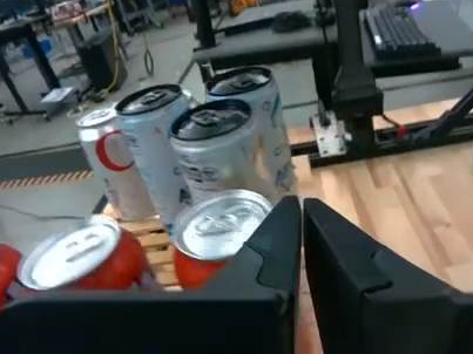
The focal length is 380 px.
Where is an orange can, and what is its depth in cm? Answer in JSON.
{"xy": [214, 226], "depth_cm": 20.0}
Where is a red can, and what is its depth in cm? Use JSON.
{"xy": [89, 258], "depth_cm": 19.6}
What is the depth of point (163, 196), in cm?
30.7
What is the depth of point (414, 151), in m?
0.721
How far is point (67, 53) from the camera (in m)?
4.276
